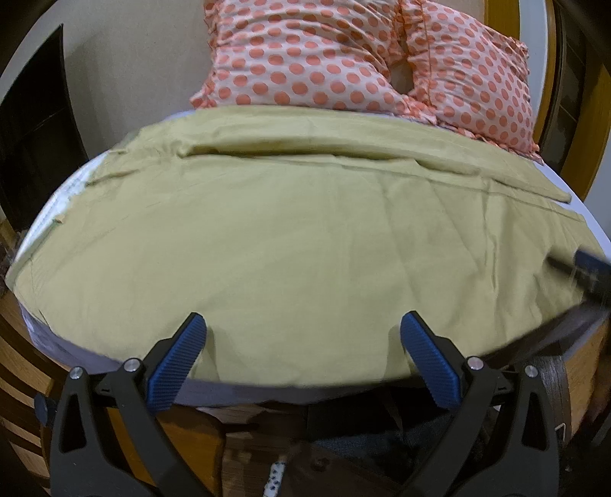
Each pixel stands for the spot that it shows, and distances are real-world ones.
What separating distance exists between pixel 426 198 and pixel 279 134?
0.570 feet

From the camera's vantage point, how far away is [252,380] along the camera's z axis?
0.097 metres

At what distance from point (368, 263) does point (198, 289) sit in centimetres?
10.5

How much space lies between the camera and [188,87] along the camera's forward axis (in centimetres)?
49.0

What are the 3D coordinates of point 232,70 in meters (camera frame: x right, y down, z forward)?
(-0.140, -0.349, 0.343)

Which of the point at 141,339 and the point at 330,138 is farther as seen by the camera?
the point at 330,138

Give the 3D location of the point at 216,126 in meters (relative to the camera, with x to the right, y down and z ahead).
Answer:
(-0.131, -0.183, 0.298)

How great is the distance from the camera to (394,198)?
188 millimetres

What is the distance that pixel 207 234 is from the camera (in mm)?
158

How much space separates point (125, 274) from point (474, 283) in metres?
0.244

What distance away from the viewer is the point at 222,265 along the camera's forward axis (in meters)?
0.140

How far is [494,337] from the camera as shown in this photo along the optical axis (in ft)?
0.334

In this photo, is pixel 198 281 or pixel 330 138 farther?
pixel 330 138

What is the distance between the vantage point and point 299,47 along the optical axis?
0.336 m

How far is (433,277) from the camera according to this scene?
5.31 inches

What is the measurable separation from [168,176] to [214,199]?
0.084m

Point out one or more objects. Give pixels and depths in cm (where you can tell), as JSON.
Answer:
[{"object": "pale wall", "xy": [134, 65]}, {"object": "pants", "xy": [286, 237], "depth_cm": 15.7}, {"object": "bed", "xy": [596, 233]}]

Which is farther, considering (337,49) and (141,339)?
(337,49)
